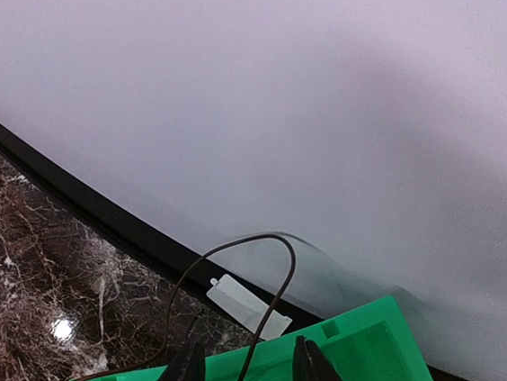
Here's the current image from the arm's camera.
[request] Which side should I shove the green parts bin near column 369, row 343 from, left or right, so it slides out of the frame across the closer side edge?
(A) left
(B) right
[reply] A
[request] If I poke the marble near column 63, row 307 on its left side, will it slide toward the centre of the photo?
(A) no
(B) yes
[reply] B
[request] Gust hitting the marble near column 63, row 307 on its outward-facing side: would it move left or right in the photo?
(A) right
(B) left
[reply] A
[request] Pushing the green parts bin near column 369, row 343 from its left side in the image, would it travel toward the middle or the edge of the photo?
(A) the edge
(B) the middle
[reply] A
